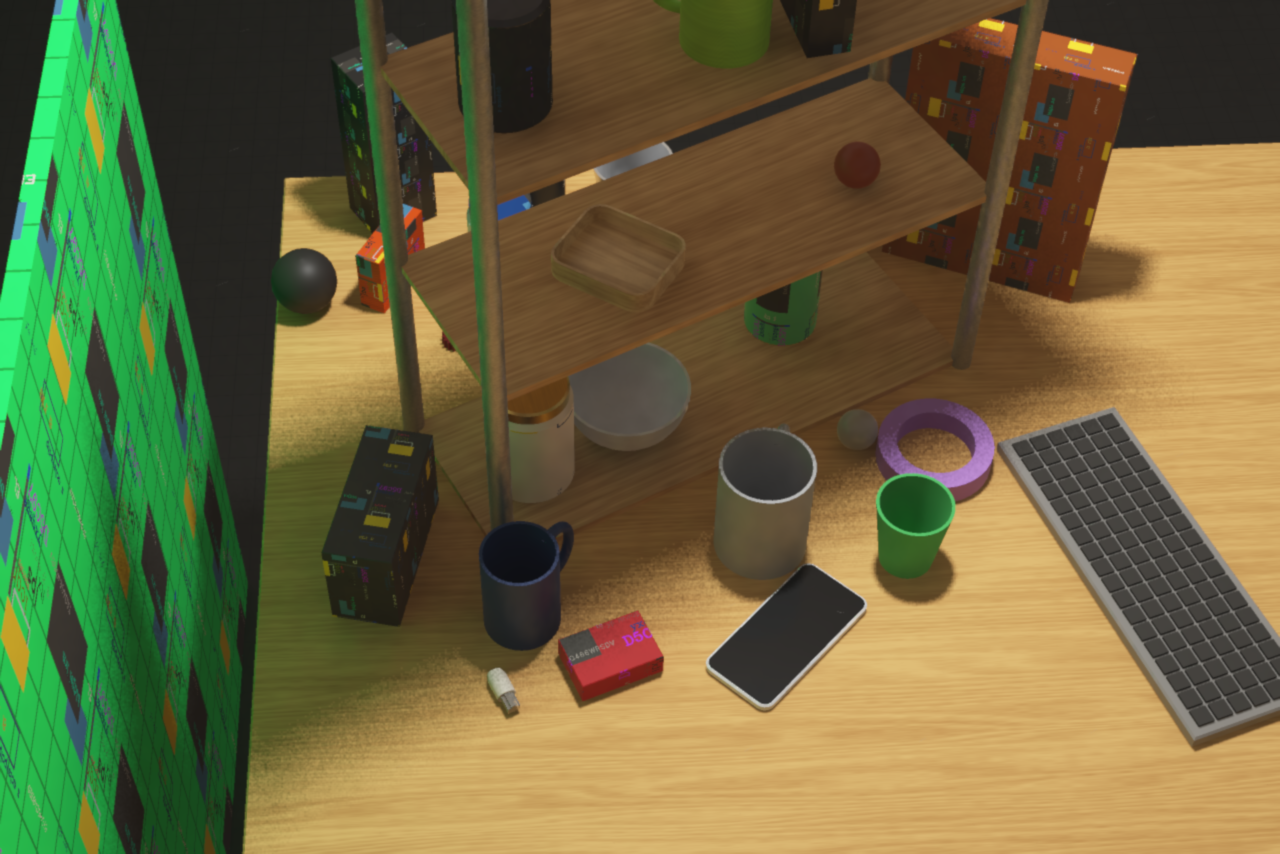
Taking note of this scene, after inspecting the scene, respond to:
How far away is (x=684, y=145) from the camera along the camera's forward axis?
3.36 meters

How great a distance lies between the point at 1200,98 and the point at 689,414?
1.83m

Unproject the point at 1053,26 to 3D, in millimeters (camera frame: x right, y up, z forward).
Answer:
(737, 713, 3578)

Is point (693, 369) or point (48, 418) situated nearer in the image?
point (48, 418)

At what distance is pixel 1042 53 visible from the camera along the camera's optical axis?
189.3cm

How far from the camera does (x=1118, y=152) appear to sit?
88.15 inches

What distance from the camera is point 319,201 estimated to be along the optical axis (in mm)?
2167

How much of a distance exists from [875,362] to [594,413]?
0.957 feet

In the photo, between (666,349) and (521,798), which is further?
(666,349)

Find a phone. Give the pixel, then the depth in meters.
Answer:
(786, 636), 1.804 meters

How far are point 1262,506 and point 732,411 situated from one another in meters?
0.52

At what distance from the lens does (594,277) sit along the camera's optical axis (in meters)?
1.74

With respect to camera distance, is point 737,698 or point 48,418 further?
point 737,698

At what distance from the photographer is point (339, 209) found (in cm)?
215.9

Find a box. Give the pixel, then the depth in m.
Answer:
(381, 526), 1.763 m

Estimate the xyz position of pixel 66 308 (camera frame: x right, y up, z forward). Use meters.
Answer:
(-0.494, 0.102, 1.729)

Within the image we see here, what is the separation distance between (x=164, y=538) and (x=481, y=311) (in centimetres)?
71.5

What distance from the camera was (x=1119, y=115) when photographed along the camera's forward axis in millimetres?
1908

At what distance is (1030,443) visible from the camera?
1.95 m
